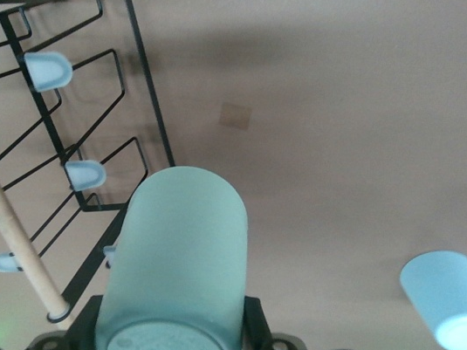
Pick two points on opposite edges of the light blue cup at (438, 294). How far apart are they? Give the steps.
True size ~ 9.7 cm
Endpoints: (438, 250), (438, 344)
Size in pixels = 344 - 250 = 94 px
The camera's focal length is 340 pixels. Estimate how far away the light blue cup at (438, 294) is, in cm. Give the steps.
Depth = focal length * true size / size in pixels = 340 * 9.7 / 94 = 35.1 cm
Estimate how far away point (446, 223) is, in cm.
35.6
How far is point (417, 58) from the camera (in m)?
0.284
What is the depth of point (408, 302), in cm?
41.8
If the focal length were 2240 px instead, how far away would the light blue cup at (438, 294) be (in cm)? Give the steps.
Depth = focal length * true size / size in pixels = 2240 * 9.7 / 94 = 231.1 cm
